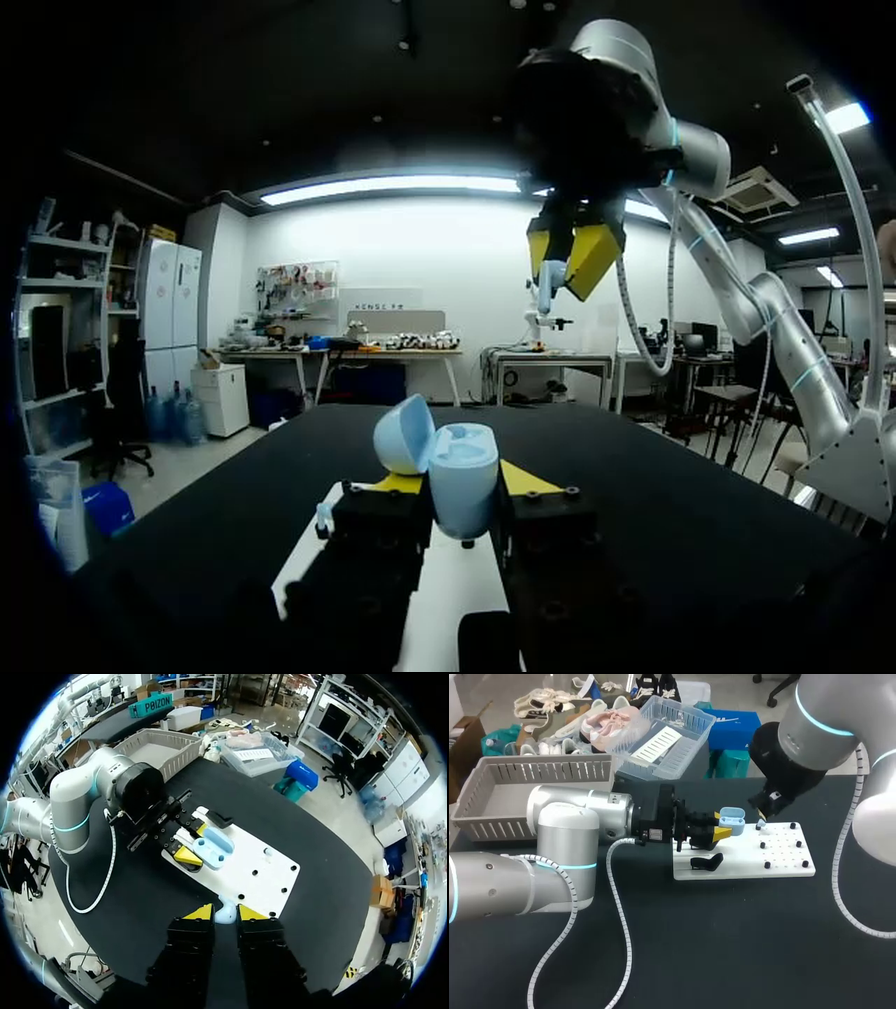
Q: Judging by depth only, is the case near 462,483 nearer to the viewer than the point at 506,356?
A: yep
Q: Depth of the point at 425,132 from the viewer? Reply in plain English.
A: It's 2.47 metres away.
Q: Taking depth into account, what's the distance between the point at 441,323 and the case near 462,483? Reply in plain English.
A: I get 2.94 metres.
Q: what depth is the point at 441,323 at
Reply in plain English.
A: Depth: 2.99 metres.
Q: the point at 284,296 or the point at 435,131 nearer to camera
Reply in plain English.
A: The point at 435,131 is nearer the lens.
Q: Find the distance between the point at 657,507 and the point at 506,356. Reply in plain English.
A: Roughly 2.01 metres in a straight line.
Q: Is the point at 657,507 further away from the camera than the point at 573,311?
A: nope
